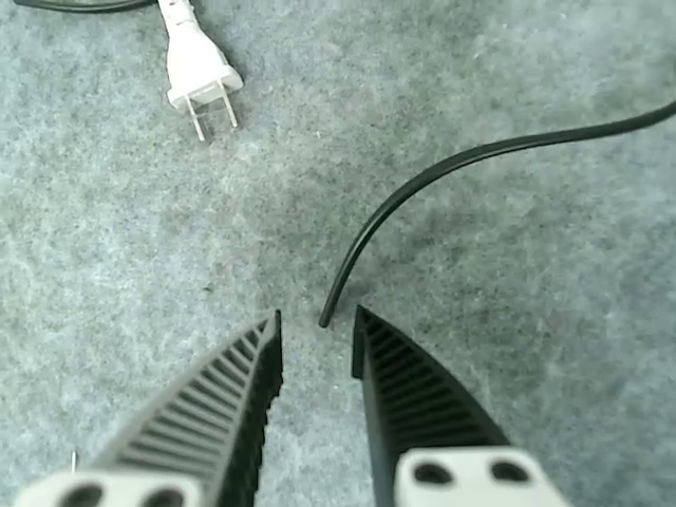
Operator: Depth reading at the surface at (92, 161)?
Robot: 0.146 metres
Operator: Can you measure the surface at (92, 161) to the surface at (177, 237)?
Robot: 0.036 metres
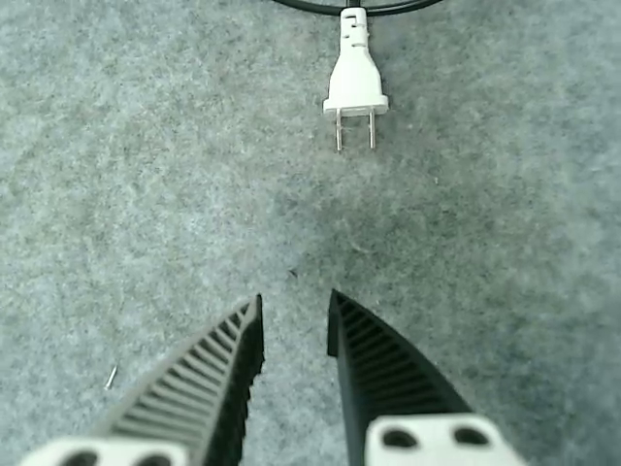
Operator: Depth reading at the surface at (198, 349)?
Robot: 0.097 metres
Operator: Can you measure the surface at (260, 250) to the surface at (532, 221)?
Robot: 0.084 metres
